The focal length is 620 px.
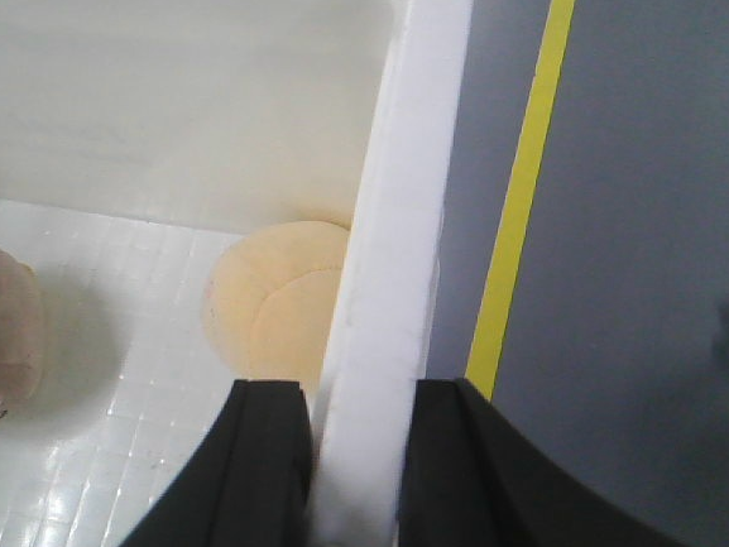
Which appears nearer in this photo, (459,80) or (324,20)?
(459,80)

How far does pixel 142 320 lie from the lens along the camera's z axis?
1.191 ft

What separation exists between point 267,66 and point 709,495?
1.519 metres

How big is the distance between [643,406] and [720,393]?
0.865 ft

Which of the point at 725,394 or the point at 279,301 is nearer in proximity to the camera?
the point at 279,301

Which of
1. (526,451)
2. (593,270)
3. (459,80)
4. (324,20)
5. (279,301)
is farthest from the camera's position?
(593,270)

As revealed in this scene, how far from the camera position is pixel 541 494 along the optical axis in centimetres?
7.8

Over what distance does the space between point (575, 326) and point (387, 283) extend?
1056 millimetres

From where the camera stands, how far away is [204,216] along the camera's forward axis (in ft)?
1.148

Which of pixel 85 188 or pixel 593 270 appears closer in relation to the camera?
pixel 85 188

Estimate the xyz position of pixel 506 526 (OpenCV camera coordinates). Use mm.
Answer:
(17, 30, 76)

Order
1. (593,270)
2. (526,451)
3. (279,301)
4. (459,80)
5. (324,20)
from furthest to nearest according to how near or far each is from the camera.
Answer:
(593,270), (279,301), (324,20), (459,80), (526,451)

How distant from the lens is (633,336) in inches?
44.31

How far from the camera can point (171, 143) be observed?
27.2 centimetres

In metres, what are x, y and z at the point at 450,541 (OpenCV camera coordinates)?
(0.010, 0.032, 0.076)

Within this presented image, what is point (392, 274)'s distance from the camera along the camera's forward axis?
0.108m

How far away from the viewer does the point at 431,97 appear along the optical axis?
0.123 m

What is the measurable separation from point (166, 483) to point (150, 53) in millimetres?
231

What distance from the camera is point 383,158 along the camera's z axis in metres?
0.118

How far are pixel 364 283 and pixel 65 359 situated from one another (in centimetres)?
30.2

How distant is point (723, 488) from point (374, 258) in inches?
65.13

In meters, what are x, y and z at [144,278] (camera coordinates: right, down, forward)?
(-0.133, 0.003, 0.375)

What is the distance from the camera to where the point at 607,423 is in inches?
40.21
